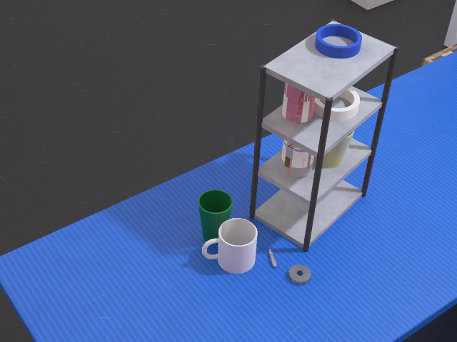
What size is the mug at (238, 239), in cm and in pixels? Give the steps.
Actual size ≈ 11.5 cm
Endpoints: (221, 266), (250, 222)
Apparent size = sqrt((250 - 221)^2 + (266 - 222)^2) = 53 px
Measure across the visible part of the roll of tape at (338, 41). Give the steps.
Actual size ≈ 8.9 cm
Endpoints: (315, 39), (360, 43)
Apparent size = sqrt((360 - 315)^2 + (43 - 39)^2) = 45 px
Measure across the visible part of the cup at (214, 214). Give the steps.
Actual size ≈ 6.6 cm
Endpoints: (200, 216), (230, 212)
Apparent size = sqrt((230 - 200)^2 + (216 - 212)^2) = 30 px
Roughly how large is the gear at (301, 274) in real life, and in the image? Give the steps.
Actual size ≈ 4.9 cm
Endpoints: (288, 272), (311, 277)
Apparent size = sqrt((311 - 288)^2 + (277 - 272)^2) = 24 px
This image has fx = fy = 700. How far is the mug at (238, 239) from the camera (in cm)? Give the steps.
Depth = focal length * actual size / apparent size = 700 * 11.5 / 53 = 151.9 cm
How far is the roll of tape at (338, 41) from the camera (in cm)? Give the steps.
Depth = focal length * actual size / apparent size = 700 * 8.9 / 45 = 138.4 cm
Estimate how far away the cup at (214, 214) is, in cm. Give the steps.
Depth = focal length * actual size / apparent size = 700 * 6.6 / 30 = 154.0 cm
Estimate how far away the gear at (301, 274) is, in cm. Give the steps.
Depth = focal length * actual size / apparent size = 700 * 4.9 / 24 = 142.9 cm
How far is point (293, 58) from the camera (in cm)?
136.7
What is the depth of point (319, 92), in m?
1.286
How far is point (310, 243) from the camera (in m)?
1.556
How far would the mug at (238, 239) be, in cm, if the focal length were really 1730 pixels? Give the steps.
Depth = focal length * actual size / apparent size = 1730 * 11.5 / 53 = 375.4 cm
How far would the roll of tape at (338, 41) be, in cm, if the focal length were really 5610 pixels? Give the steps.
Depth = focal length * actual size / apparent size = 5610 * 8.9 / 45 = 1109.5 cm
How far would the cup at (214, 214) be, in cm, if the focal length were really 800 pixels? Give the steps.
Depth = focal length * actual size / apparent size = 800 * 6.6 / 30 = 176.0 cm
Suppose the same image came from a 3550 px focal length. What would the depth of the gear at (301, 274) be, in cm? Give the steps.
Depth = focal length * actual size / apparent size = 3550 * 4.9 / 24 = 724.8 cm
